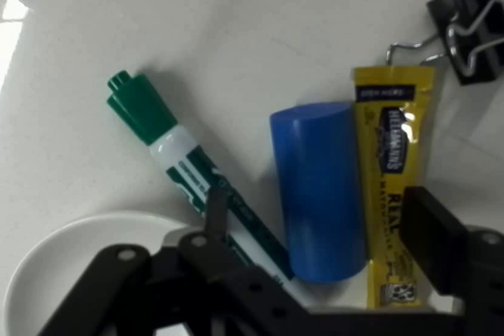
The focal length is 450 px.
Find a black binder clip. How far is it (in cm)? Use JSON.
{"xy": [479, 29], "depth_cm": 14.6}
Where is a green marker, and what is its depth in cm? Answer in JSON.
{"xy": [148, 108], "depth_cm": 16.4}
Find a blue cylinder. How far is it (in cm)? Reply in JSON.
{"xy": [318, 193], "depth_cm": 14.9}
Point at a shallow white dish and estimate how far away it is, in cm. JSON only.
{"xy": [47, 272], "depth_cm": 19.5}
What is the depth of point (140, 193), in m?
0.190
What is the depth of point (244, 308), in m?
0.087
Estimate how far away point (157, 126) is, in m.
0.166
